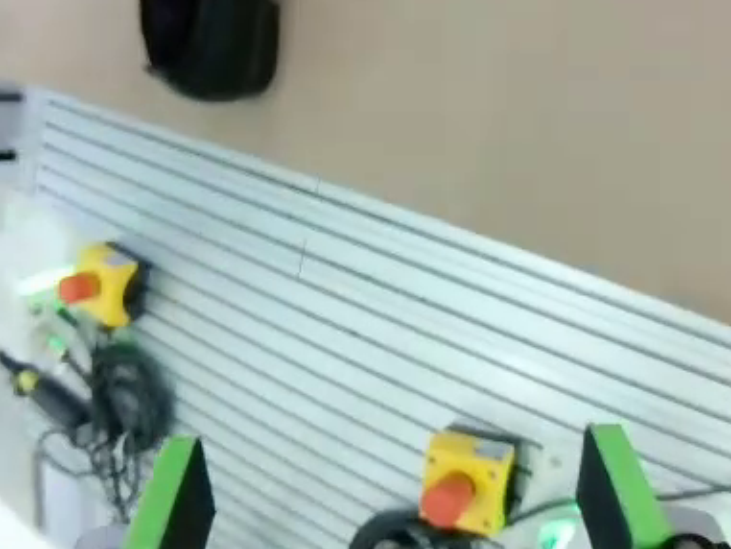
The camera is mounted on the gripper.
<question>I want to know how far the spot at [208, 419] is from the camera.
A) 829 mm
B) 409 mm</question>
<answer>A</answer>
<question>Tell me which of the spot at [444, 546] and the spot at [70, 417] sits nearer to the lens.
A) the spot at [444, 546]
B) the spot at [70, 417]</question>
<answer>A</answer>
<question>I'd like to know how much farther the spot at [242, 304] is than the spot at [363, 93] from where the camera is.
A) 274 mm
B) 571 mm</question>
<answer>A</answer>
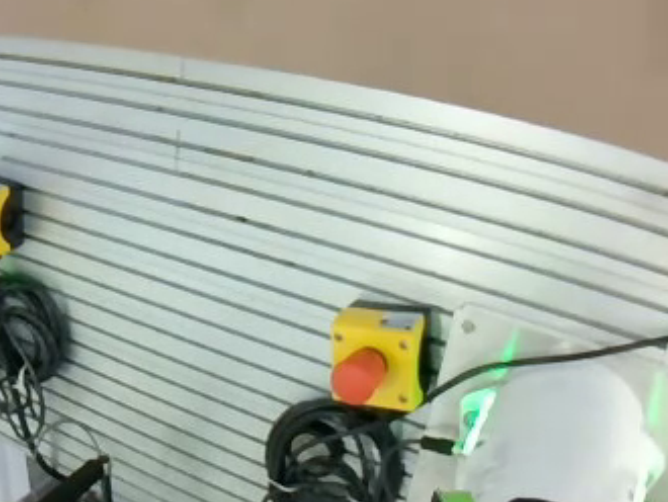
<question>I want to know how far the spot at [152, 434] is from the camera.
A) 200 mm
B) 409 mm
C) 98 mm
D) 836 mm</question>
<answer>D</answer>
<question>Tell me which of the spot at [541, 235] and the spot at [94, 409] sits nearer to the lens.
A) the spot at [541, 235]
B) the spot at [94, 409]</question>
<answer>A</answer>
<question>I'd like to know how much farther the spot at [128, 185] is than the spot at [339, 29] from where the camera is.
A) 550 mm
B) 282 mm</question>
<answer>B</answer>
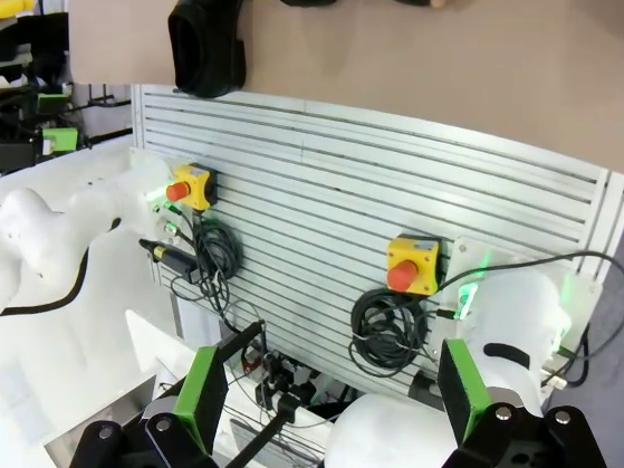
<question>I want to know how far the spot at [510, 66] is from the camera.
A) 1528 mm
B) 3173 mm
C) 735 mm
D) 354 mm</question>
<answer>D</answer>
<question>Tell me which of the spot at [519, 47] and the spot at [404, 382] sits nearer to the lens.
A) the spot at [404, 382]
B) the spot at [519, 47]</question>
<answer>B</answer>
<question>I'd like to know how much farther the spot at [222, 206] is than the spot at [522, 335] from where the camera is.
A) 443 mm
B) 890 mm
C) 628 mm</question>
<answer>A</answer>
